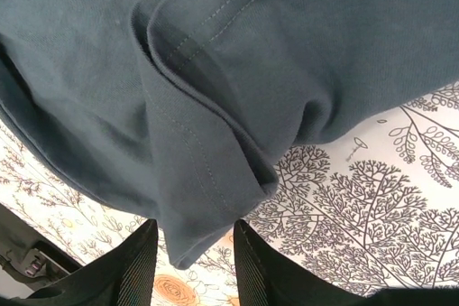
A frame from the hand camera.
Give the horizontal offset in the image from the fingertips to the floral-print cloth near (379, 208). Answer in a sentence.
For the fingers to line up with the floral-print cloth near (379, 208), the hand should shift 81 millimetres to the right.
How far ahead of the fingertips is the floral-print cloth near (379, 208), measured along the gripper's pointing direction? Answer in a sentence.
Projected onto the approach axis, the distance from the fingertips to the floral-print cloth near (379, 208) comes to 9 millimetres.
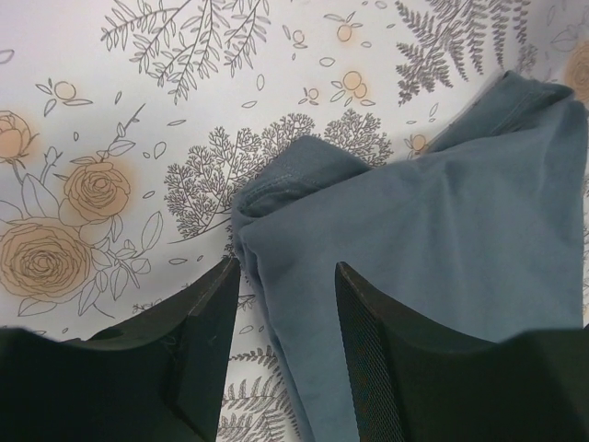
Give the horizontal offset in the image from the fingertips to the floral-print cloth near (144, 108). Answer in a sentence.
For the fingers to line up with the floral-print cloth near (144, 108), the hand should shift 64 millimetres to the left.
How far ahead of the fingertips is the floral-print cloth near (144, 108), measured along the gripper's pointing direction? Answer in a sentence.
Projected onto the approach axis, the distance from the fingertips to the floral-print cloth near (144, 108) comes to 63 millimetres.
